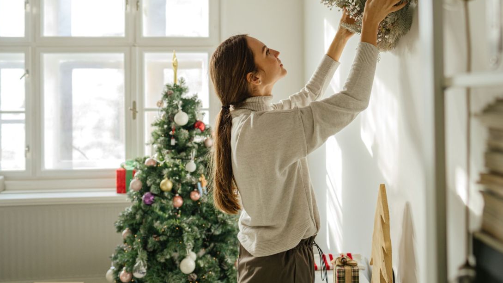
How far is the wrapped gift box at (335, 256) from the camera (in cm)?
160.4
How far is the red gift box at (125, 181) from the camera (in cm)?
279.7
